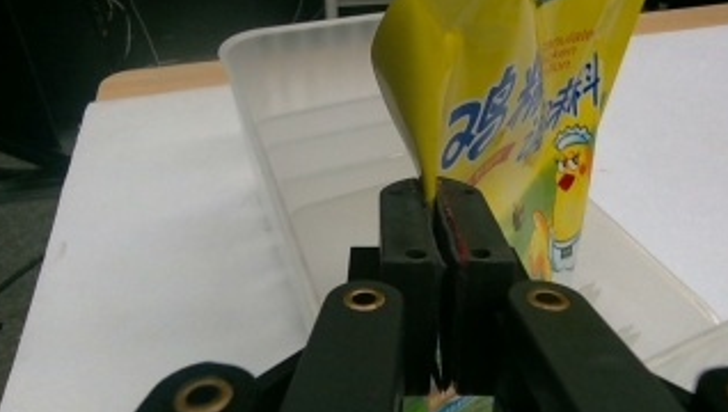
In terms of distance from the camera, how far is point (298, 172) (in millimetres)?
264

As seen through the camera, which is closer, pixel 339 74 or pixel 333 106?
pixel 333 106

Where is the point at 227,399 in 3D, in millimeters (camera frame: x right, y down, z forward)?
(-15, 22, 57)

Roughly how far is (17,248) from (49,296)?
42.78 inches

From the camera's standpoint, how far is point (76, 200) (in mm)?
306

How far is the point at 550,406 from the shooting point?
5.8 cm

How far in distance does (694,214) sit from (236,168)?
11.37 inches

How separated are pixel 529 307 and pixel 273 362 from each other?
0.179 metres

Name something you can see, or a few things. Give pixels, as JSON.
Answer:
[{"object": "yellow pouch", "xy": [516, 90]}]

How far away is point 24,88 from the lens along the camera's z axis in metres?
1.229

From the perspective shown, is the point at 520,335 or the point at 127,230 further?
the point at 127,230

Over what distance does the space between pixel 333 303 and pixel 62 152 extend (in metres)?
1.529

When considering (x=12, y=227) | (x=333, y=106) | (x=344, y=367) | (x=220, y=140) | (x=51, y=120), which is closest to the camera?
(x=344, y=367)

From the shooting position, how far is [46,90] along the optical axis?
4.259 ft

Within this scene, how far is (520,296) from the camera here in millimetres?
73

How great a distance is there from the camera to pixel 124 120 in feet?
1.219

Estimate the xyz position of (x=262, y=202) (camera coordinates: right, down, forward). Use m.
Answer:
(-0.062, -0.002, 0.306)

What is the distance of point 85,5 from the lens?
4.405ft
